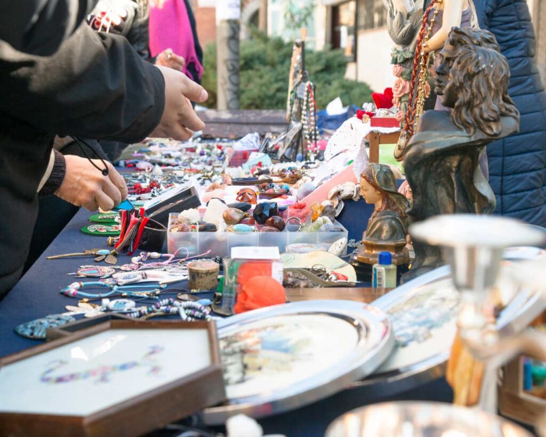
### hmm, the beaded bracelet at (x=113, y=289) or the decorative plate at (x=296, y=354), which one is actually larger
decorative plate

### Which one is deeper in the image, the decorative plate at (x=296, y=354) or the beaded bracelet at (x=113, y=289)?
beaded bracelet

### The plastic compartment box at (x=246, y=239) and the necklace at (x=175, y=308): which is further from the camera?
plastic compartment box

